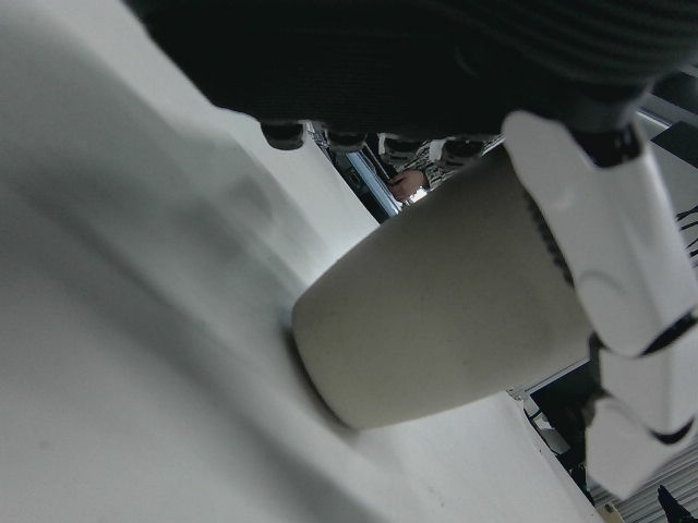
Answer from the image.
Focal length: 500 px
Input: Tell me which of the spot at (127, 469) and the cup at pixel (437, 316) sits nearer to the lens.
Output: the spot at (127, 469)
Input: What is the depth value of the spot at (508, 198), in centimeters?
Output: approx. 11.7 cm
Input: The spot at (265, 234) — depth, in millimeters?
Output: approx. 222 mm
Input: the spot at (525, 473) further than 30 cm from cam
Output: yes
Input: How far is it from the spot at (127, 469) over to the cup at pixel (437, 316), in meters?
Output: approx. 0.077 m
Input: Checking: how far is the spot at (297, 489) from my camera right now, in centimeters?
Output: approx. 12.7 cm
